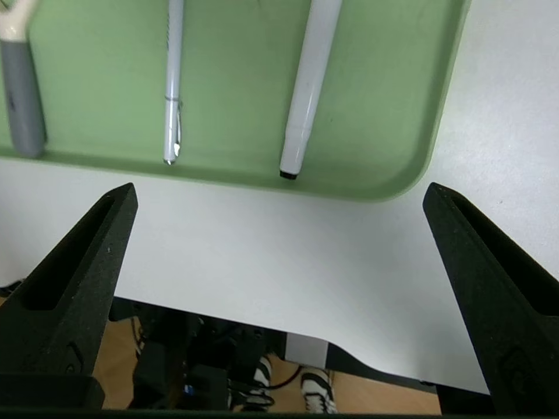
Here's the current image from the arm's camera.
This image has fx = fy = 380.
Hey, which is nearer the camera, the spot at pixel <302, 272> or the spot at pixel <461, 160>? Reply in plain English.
Out of the spot at pixel <302, 272> and the spot at pixel <461, 160>, closest to the camera is the spot at pixel <461, 160>.
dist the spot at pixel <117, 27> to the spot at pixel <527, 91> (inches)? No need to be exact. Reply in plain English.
The distance separating the spot at pixel <117, 27> and the spot at pixel <527, 91> is roughly 10 inches.
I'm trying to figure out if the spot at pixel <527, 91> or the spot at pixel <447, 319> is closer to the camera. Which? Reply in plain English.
Out of the spot at pixel <527, 91> and the spot at pixel <447, 319>, closest to the camera is the spot at pixel <527, 91>.
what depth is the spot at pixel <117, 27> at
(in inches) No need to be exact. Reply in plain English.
The spot at pixel <117, 27> appears at a camera distance of 10 inches.
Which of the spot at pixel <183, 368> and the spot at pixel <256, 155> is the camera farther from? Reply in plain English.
Comparing how far the spot at pixel <183, 368> and the spot at pixel <256, 155> are from the camera, the farther is the spot at pixel <183, 368>.
